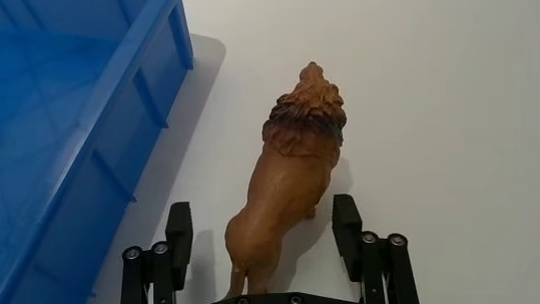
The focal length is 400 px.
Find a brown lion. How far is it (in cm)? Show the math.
Position in the image: (303, 137)
Endpoints: (252, 173), (319, 197)
Size in the image = √((319 − 252)² + (197 − 173)²) = 71 px
Real size ≈ 3.0 cm
Depth = focal length × real size ÷ size in the image = 400 × 3.0 ÷ 71 = 16.9 cm
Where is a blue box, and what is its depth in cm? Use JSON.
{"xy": [62, 49], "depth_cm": 27.7}
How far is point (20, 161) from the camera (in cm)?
22.6
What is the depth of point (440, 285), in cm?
18.1
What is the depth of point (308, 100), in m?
0.162
